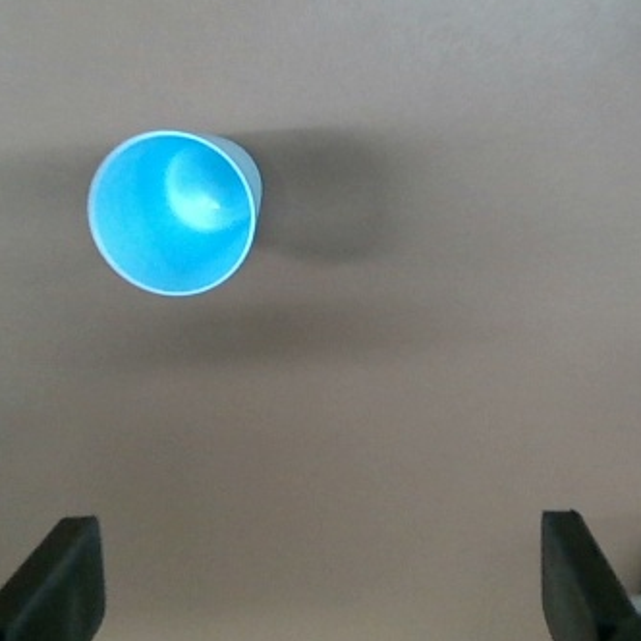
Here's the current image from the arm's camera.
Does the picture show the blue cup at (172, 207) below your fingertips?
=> No.
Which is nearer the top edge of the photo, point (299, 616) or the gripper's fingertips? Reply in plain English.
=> The gripper's fingertips are nearer the top of the photo than point (299, 616).
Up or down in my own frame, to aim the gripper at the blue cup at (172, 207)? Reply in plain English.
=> To aim directly at the blue cup at (172, 207), the end effector must shift, in its own frame, up.
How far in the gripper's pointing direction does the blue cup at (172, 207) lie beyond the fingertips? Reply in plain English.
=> To be level with the blue cup at (172, 207), the gripper must still advance 271 mm.
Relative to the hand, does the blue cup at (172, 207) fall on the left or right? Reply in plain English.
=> Relative to the end effector, the blue cup at (172, 207) falls on the left.
